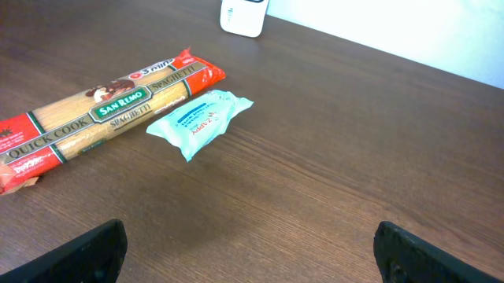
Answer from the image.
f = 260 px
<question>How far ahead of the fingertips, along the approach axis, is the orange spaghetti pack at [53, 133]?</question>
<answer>19.4 cm</answer>
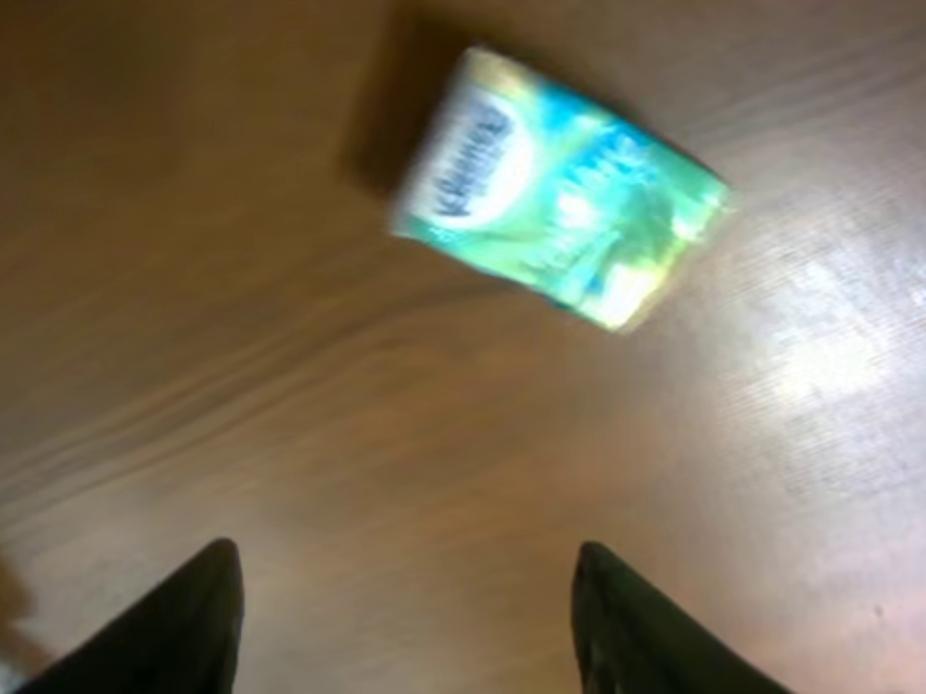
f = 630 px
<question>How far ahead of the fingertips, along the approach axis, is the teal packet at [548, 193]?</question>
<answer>9.3 cm</answer>
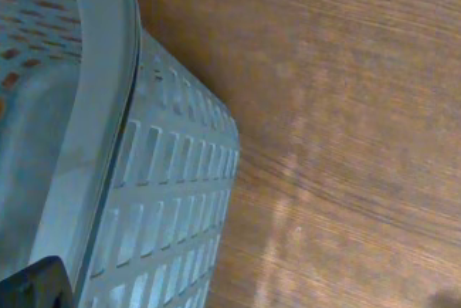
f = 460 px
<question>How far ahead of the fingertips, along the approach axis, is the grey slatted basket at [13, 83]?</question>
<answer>32.0 cm</answer>
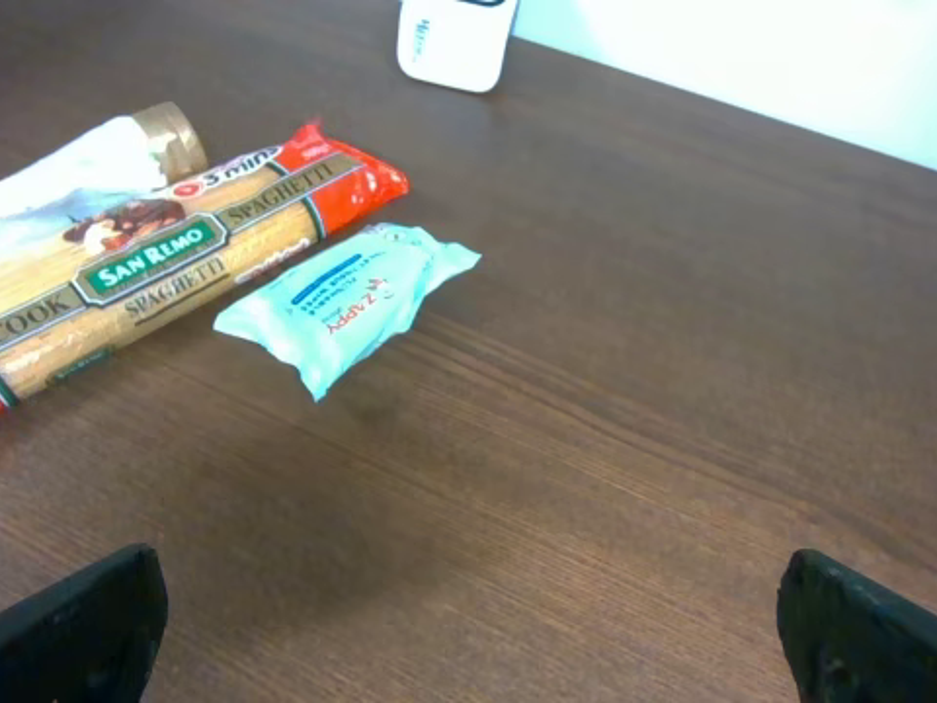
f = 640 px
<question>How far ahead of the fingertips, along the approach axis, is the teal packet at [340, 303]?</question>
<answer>23.3 cm</answer>
